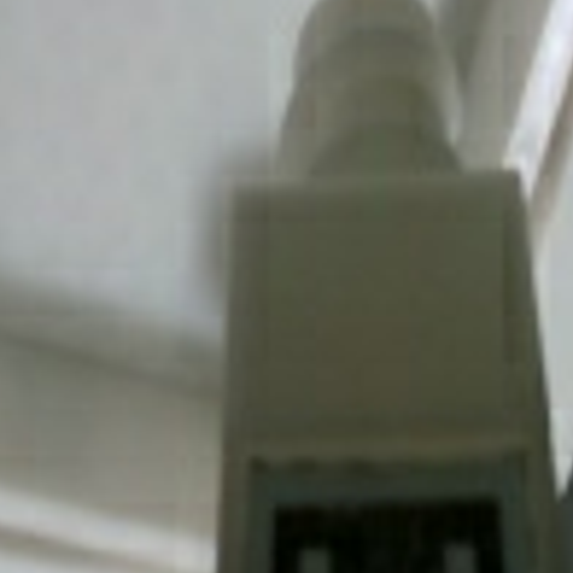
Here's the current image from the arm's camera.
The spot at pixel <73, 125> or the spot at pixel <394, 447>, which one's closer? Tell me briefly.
That's the spot at pixel <394, 447>.
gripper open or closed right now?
Can't tell, no fingers or jaws are clearly visible.
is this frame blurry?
Yes, quite blurry
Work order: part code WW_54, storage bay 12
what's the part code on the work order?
WW_54
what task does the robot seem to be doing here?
Can't tell the task from this close, blurry view.
